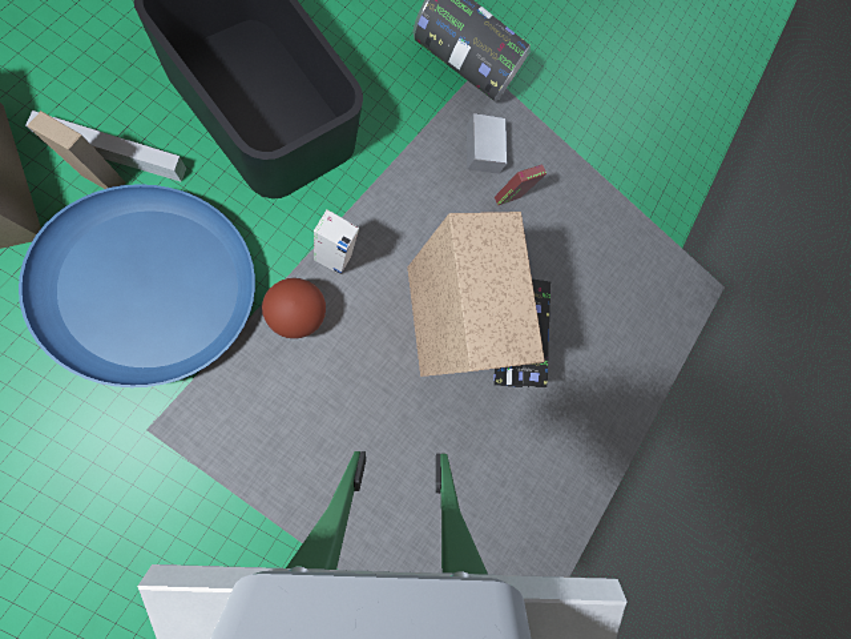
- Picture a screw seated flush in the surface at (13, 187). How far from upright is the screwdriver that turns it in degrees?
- 90°
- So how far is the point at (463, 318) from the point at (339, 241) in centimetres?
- 13.0 centimeters
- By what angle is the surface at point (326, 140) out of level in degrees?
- 89°
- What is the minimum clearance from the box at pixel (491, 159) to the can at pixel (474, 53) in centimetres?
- 2.4 centimeters
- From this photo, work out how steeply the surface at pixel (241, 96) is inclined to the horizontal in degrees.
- 0°
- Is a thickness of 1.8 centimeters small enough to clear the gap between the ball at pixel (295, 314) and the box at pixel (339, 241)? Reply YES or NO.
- YES
